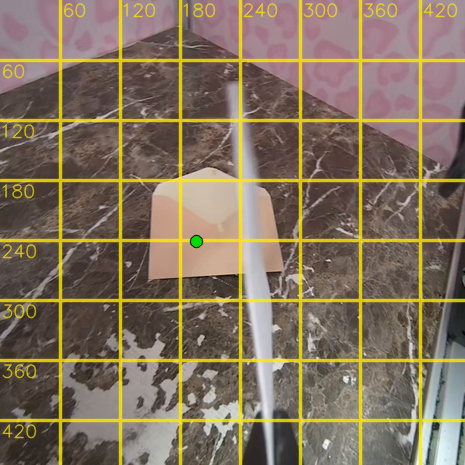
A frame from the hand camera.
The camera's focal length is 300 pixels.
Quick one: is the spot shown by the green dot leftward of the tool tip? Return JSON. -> {"value": true}
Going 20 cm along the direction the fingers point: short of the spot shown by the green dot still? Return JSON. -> {"value": true}
